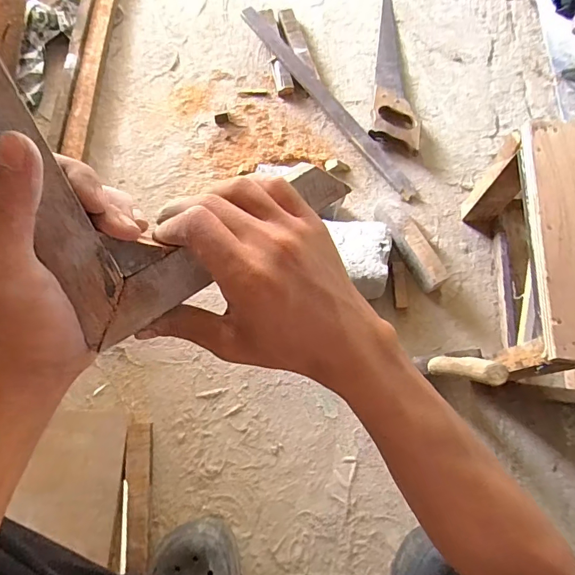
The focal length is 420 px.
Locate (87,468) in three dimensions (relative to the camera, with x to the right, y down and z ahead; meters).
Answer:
(-0.269, 0.243, 0.572)

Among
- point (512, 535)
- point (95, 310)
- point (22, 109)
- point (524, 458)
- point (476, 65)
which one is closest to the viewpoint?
point (22, 109)

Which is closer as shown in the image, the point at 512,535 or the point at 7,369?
the point at 7,369

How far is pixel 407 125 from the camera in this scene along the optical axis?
0.791 m

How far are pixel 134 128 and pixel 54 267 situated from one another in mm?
663

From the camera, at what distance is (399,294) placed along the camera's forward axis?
686 millimetres

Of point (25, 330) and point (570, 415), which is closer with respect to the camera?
point (25, 330)

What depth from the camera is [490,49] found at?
2.874 ft

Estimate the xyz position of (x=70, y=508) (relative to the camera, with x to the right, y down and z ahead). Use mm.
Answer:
(-283, 289, 555)

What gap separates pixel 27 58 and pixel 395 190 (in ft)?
2.409

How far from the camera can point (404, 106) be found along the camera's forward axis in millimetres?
782

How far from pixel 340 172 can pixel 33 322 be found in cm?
64.9

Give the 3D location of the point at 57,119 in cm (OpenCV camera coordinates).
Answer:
(-40.3, -29.5, 74.9)

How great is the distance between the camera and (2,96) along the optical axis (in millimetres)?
178

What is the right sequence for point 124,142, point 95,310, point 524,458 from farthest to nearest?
point 124,142 → point 524,458 → point 95,310

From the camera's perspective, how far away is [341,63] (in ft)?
2.807

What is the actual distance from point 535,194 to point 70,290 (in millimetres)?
532

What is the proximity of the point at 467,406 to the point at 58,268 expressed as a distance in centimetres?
60.1

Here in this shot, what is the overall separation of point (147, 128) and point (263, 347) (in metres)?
0.693

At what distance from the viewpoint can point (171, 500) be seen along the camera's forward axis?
586mm

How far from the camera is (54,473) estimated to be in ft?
1.858

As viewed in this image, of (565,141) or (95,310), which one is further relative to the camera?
(565,141)

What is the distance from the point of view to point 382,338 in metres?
0.255
